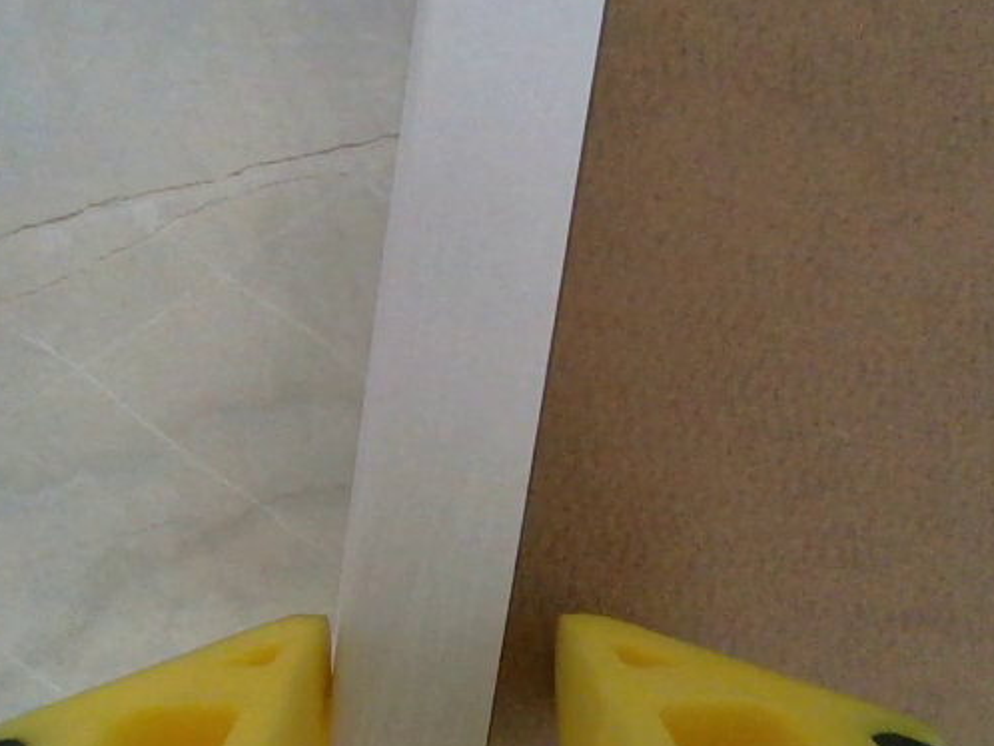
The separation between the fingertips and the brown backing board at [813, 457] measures 6.3 centimeters.
